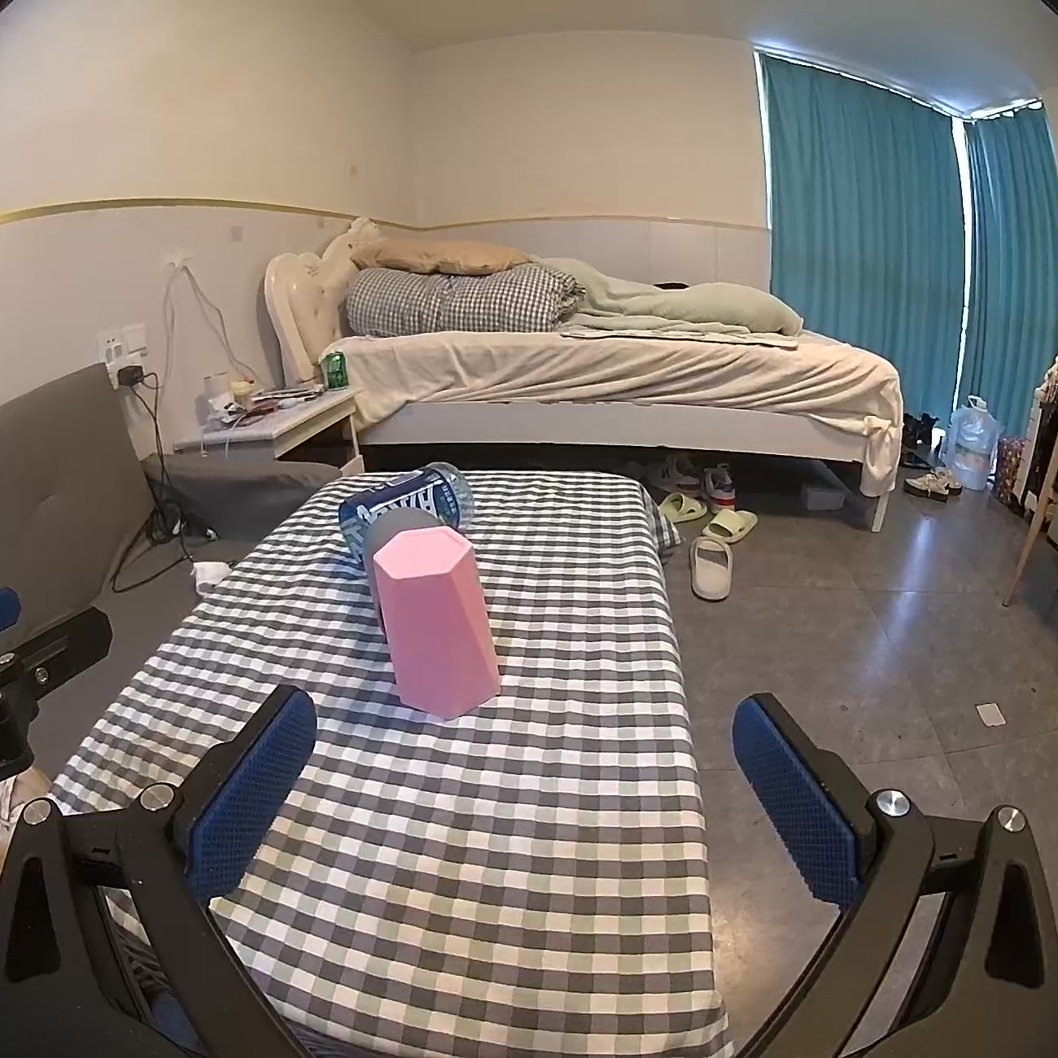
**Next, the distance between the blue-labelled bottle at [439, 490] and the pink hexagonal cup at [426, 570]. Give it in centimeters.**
20 centimeters

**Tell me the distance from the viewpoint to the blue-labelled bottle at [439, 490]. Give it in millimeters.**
434 millimeters

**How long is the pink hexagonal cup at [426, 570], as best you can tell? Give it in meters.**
0.11 meters

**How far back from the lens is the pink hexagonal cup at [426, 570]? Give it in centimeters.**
25 centimeters

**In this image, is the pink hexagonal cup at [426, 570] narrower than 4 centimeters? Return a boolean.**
False

